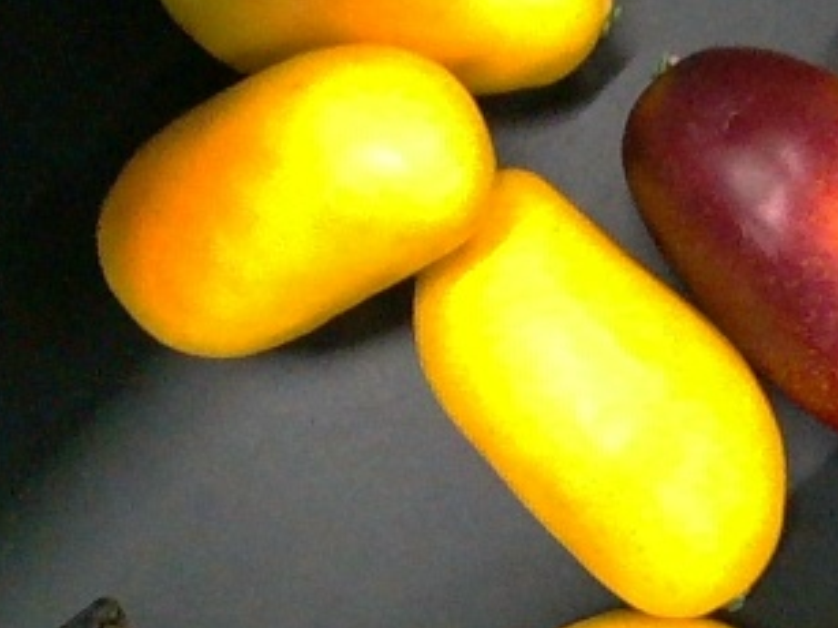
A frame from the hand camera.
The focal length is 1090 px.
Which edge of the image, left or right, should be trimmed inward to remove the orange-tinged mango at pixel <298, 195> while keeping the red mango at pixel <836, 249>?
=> left
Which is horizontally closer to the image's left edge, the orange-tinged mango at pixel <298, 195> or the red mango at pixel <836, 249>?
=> the orange-tinged mango
